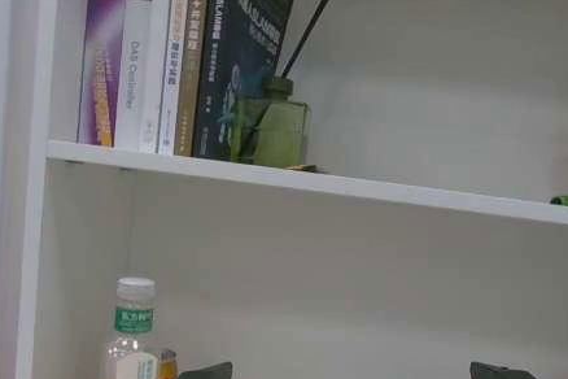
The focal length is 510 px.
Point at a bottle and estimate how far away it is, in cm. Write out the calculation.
Pixel: (130, 364)
Endpoints: (102, 366), (156, 373)
Apparent size = √((156 - 102)² + (373 - 366)²) = 54 px
Actual size ≈ 5.8 cm
Distance from the camera = focal length · actual size / apparent size = 510 · 5.8 / 54 = 54.8 cm
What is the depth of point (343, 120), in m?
0.757
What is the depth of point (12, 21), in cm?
76.6
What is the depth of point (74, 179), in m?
0.596
